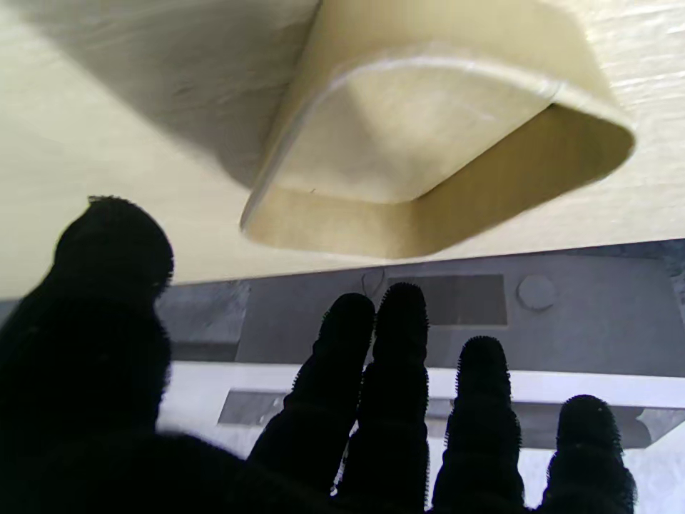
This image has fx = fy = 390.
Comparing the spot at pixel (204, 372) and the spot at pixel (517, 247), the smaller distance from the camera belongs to the spot at pixel (517, 247).
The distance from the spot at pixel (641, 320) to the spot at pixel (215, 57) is 16.2 in.
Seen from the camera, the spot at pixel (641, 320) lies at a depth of 14.1 in.
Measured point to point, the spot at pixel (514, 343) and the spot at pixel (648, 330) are 4.7 in apart.
